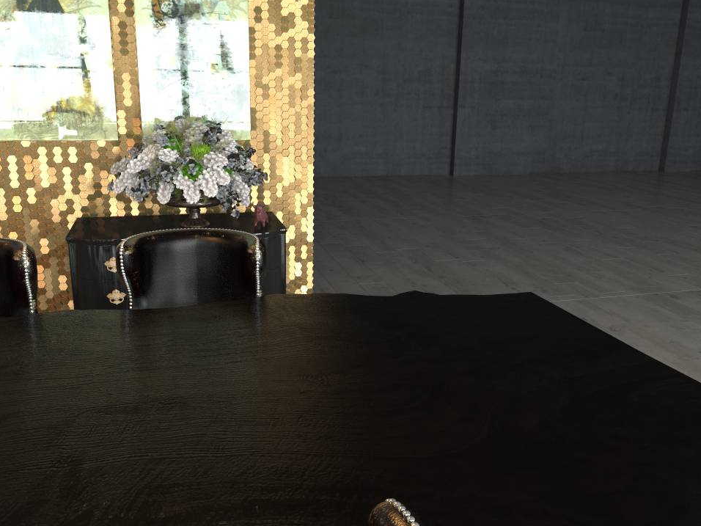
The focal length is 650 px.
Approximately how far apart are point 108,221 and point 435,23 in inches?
351

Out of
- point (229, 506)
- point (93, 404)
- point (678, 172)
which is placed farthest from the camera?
point (678, 172)

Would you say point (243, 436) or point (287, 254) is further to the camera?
point (287, 254)

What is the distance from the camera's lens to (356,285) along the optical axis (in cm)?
543

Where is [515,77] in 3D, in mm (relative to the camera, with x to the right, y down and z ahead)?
(3050, -3437, 12035)

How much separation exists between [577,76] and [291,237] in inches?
386

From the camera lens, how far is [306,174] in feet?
15.3

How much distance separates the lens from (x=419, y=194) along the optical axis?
10006 millimetres

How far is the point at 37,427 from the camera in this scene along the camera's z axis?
1338 mm

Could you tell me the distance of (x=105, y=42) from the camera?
407 cm

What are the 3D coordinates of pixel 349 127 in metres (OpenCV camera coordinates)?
(-0.02, -2.42, 11.59)

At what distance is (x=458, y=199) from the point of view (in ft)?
31.8

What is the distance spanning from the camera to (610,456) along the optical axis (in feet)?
4.19

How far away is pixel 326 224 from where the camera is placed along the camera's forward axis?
7728 mm

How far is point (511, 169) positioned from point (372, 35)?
3.67m

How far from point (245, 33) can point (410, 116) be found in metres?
7.86

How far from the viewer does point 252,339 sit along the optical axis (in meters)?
1.82

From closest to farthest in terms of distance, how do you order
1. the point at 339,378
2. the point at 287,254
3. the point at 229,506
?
the point at 229,506
the point at 339,378
the point at 287,254

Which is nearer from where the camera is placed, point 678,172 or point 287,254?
point 287,254

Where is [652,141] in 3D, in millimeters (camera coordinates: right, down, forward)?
(6257, -2503, 13436)

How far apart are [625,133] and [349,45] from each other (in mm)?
6046

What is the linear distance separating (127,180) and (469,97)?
9.14 m

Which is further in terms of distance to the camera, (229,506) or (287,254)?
(287,254)
